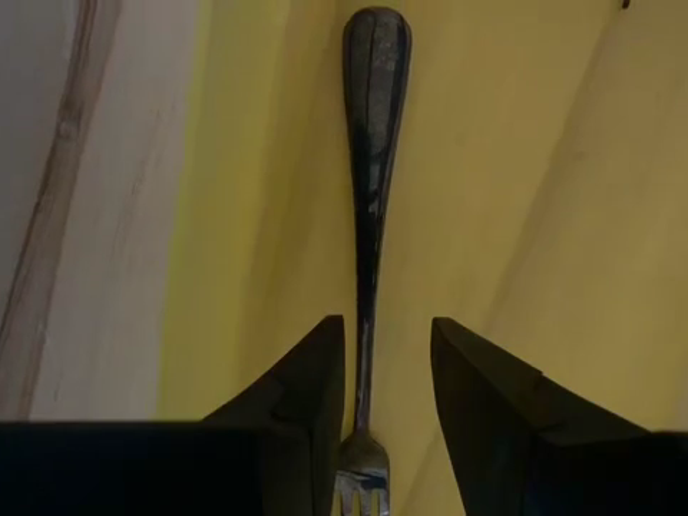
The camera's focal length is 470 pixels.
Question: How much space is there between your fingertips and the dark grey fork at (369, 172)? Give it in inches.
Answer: About 2.2 in.

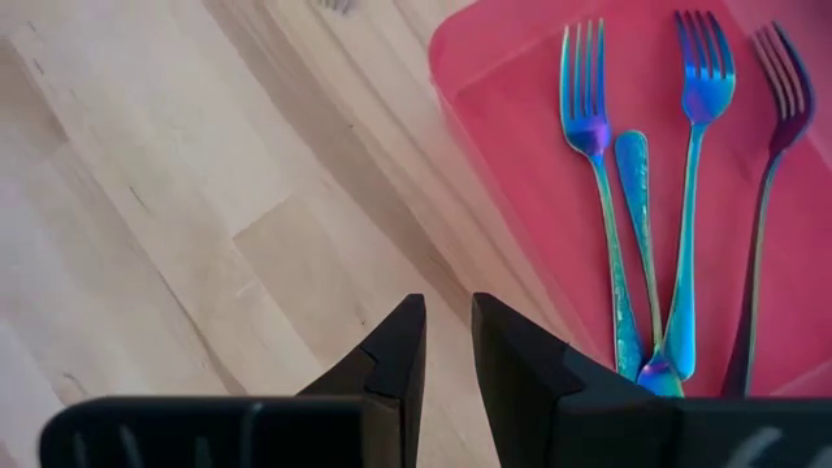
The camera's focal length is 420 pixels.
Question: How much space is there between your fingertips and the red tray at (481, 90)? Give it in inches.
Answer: About 6.5 in.

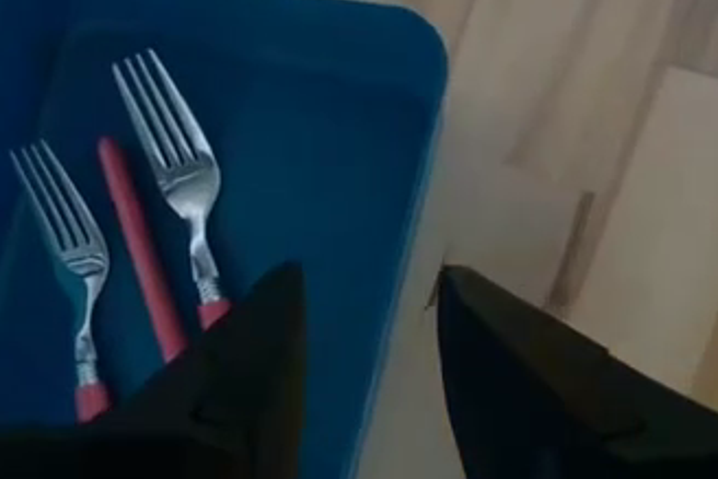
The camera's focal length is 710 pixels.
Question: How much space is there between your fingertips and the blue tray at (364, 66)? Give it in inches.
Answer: About 6.4 in.

